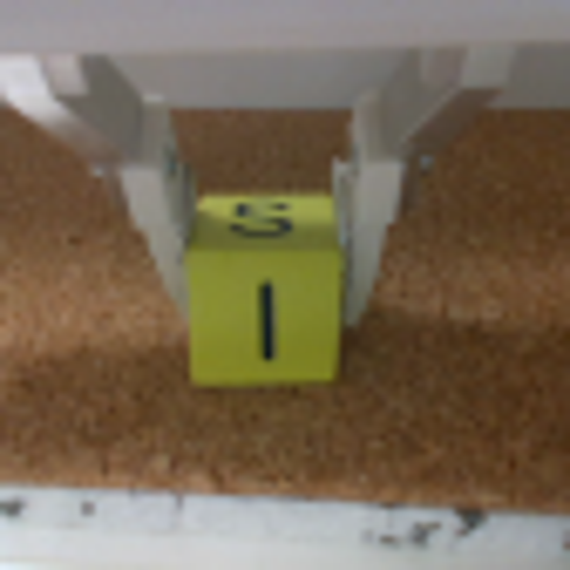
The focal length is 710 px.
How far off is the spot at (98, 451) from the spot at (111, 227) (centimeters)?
12.1 centimeters
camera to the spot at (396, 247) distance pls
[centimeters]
23.1 centimeters
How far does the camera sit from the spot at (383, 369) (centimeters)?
16.9 centimeters
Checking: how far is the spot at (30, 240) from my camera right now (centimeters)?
24.1 centimeters
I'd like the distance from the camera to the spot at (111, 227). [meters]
0.251 meters
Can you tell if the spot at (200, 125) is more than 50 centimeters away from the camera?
no
